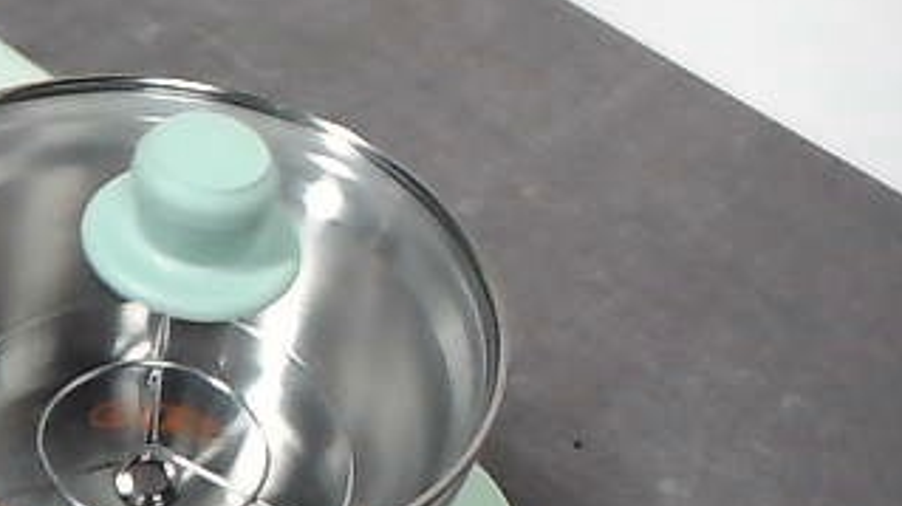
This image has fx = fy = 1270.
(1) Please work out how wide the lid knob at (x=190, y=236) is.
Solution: ~4.3 centimetres
